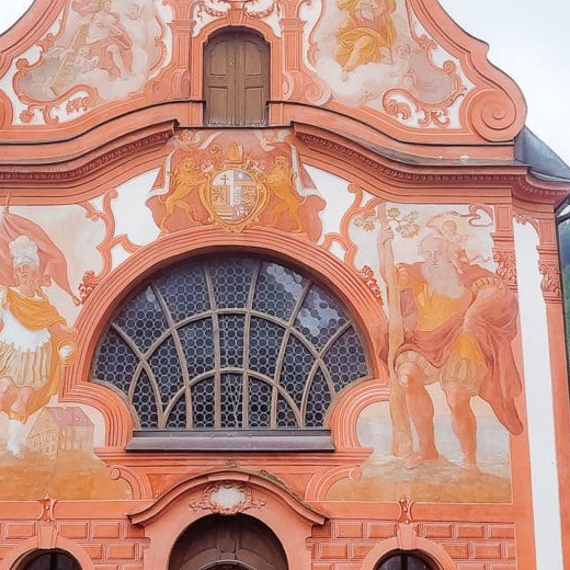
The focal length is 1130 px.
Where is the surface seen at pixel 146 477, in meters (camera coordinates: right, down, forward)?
(-1.88, 2.61, 15.41)

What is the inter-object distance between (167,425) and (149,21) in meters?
6.22

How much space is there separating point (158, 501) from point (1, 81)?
22.6ft

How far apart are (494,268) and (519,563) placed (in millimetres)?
4109

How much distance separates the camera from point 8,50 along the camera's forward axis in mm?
17303

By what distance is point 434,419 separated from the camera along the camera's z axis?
15537 millimetres

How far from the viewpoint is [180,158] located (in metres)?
16.6

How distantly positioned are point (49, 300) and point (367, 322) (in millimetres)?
4509

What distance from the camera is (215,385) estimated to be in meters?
16.1

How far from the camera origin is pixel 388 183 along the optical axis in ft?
53.6

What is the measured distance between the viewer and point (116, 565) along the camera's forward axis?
1516 centimetres

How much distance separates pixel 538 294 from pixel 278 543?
5149 millimetres

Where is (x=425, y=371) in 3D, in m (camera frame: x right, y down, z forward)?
(1.96, 1.20, 15.70)

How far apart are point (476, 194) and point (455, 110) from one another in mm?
1435

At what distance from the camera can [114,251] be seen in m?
16.2

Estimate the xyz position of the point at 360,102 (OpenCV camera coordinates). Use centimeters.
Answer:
(113, -275, 1692)

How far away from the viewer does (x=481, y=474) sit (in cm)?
1536

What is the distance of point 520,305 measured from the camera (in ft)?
53.0
